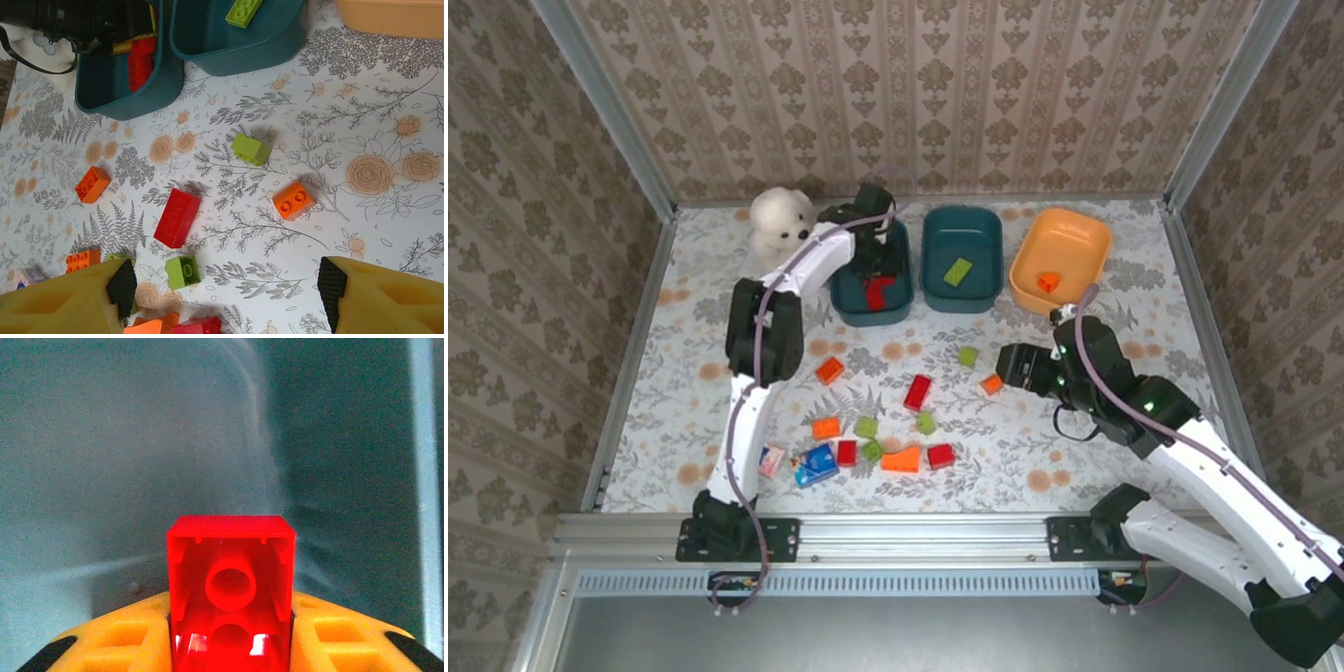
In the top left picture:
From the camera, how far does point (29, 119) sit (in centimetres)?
58.2

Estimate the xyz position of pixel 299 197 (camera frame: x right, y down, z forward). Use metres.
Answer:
(0.070, 0.028, 0.250)

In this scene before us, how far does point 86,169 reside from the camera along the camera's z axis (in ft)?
1.470

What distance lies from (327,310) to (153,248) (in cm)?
29.4

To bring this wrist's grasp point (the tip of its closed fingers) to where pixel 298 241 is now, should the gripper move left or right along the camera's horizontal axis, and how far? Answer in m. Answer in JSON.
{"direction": "right", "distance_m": 0.072}

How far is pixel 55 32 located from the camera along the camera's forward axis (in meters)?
0.297

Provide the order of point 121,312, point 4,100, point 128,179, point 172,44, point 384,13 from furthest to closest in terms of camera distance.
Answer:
point 4,100 → point 128,179 → point 172,44 → point 384,13 → point 121,312

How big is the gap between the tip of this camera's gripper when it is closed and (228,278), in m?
0.217

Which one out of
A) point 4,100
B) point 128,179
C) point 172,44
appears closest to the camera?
point 172,44

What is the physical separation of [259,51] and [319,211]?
0.570 ft

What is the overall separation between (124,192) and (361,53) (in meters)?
0.347

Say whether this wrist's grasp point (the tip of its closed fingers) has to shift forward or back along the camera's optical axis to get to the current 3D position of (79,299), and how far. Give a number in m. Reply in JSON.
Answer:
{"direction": "back", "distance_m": 0.030}

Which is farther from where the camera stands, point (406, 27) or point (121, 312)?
point (406, 27)

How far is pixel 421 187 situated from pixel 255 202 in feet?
0.501

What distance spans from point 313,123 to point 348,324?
0.784ft

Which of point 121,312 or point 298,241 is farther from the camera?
point 298,241

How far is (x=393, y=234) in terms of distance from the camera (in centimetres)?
23.3

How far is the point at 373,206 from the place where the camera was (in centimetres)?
24.4

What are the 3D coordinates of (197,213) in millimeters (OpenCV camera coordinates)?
(-32, 56, 329)

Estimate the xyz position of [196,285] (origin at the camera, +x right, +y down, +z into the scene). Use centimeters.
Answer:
(-3.2, 13.5, 30.8)

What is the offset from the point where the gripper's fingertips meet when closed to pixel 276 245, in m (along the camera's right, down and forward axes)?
(0.052, 0.045, 0.184)

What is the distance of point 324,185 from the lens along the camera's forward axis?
10.56 inches

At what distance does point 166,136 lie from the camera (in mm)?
382

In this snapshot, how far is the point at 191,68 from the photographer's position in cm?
39.0

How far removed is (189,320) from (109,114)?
28.8 centimetres

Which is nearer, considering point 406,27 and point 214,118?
point 406,27

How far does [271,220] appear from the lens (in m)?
0.285
